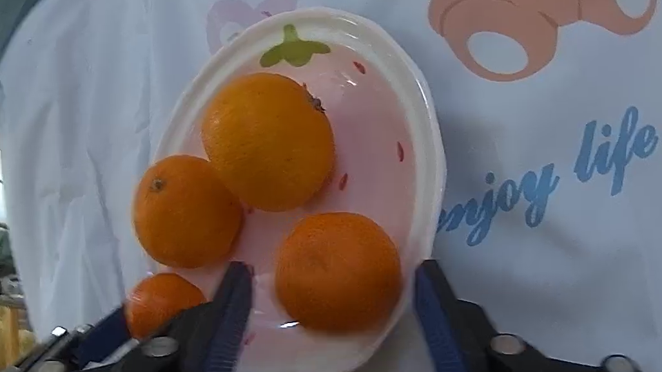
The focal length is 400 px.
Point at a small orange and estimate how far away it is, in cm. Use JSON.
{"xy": [338, 266], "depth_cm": 11.8}
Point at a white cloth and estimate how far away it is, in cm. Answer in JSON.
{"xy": [585, 286], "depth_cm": 10.7}
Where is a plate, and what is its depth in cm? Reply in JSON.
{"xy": [374, 94], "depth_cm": 17.7}
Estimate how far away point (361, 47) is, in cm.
17.7
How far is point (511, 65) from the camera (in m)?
0.139
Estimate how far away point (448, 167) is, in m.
0.148
